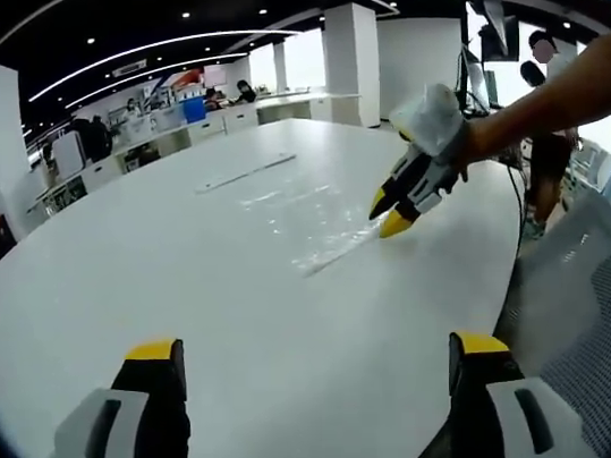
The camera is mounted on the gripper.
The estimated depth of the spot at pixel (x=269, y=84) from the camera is 587.3 cm.
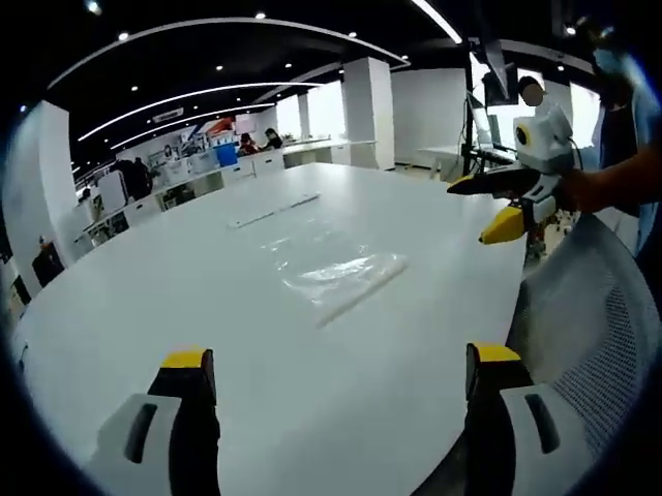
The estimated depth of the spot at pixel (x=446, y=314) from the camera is 23.5 cm.
